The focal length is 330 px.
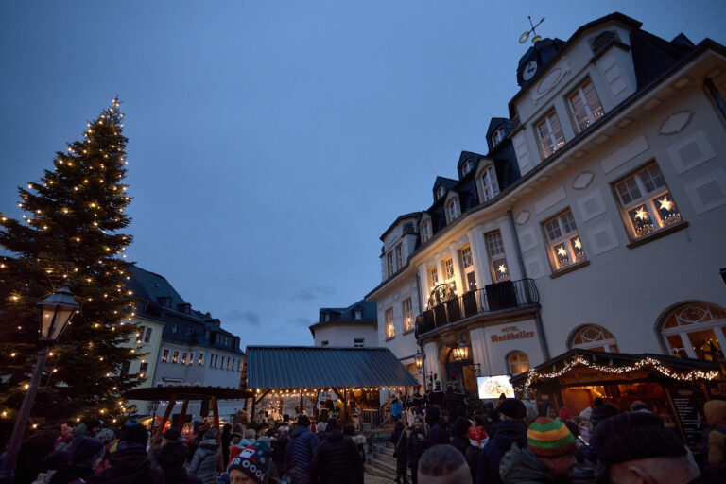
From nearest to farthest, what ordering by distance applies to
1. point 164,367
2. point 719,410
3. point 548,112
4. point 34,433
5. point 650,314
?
point 719,410 → point 34,433 → point 650,314 → point 548,112 → point 164,367

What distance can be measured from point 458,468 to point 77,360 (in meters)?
10.9

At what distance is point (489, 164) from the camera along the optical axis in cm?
1559

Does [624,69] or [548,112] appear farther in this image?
[548,112]

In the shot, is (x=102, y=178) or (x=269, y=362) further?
(x=269, y=362)

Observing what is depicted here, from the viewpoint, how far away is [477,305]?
1398 cm

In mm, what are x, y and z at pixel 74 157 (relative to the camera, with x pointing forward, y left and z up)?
(10758, 9544, 2796)

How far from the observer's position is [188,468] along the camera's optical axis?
5.44m

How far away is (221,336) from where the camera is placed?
135 ft

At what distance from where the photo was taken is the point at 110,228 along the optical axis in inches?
426

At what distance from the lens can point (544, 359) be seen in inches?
464

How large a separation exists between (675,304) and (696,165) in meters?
3.69

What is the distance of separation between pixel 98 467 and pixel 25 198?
849 cm

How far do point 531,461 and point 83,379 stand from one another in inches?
446

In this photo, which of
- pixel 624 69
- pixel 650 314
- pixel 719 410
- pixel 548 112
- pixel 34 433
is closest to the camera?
pixel 719 410

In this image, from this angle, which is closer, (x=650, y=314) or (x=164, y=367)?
(x=650, y=314)

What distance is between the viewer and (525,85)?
1448 cm

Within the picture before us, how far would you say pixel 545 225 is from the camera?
13.0m

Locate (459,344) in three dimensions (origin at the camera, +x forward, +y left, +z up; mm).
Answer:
(14352, -4272, -4522)

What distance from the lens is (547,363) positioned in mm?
8461

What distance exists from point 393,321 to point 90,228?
57.2 ft

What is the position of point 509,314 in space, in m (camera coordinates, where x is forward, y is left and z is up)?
(12.84, -5.76, -2.85)

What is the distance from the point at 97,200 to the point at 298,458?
1036 centimetres
